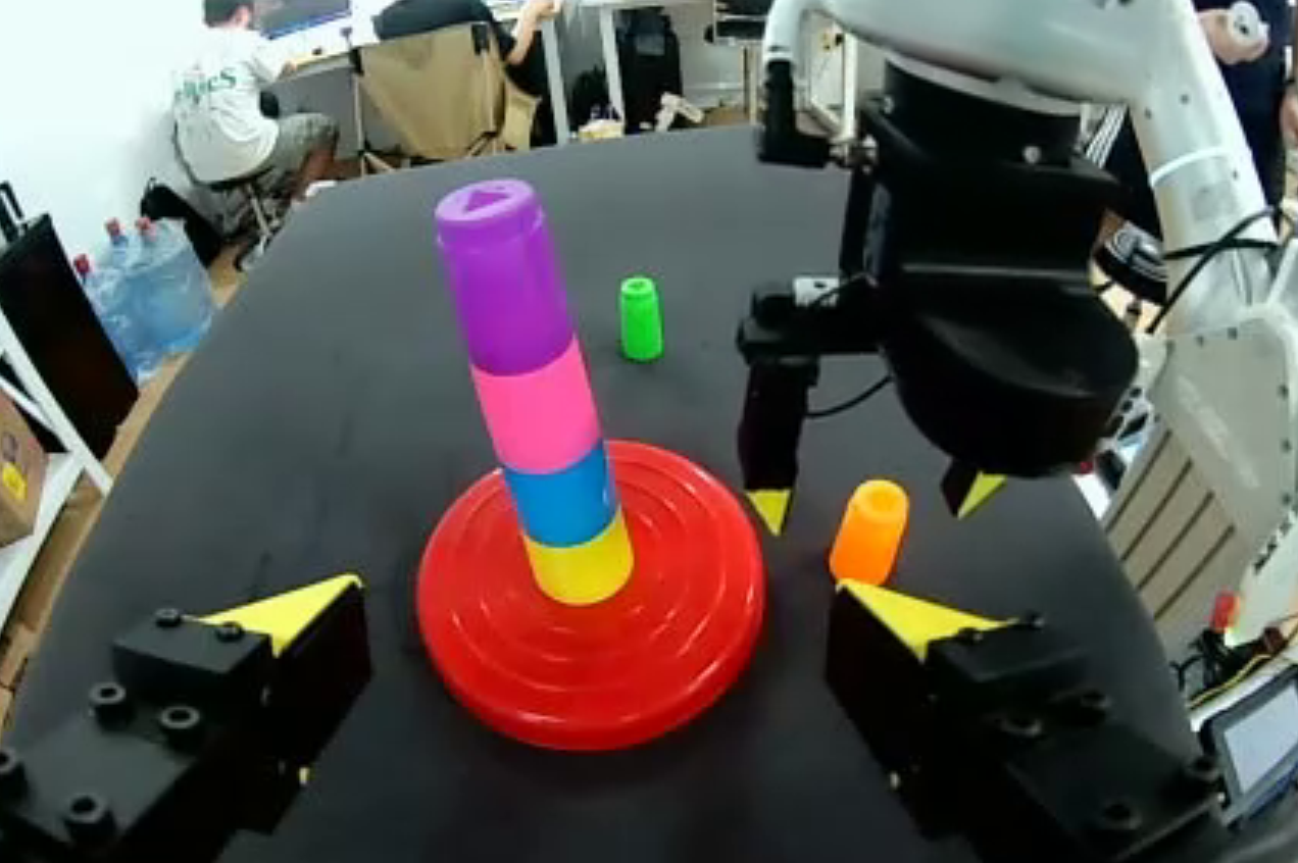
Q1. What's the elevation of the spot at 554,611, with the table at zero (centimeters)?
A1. 2.6 cm.

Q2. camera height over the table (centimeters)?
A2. 28.3 cm.

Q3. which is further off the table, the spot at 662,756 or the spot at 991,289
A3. The spot at 991,289.

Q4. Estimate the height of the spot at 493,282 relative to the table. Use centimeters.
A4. 18.8 cm.

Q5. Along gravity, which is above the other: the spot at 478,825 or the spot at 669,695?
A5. The spot at 669,695.

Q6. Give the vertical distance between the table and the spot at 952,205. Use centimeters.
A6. 21.4 cm.

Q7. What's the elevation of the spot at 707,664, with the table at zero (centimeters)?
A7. 2.3 cm.

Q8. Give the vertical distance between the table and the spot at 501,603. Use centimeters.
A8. 2.5 cm.

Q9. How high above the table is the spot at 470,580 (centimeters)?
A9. 2.5 cm.

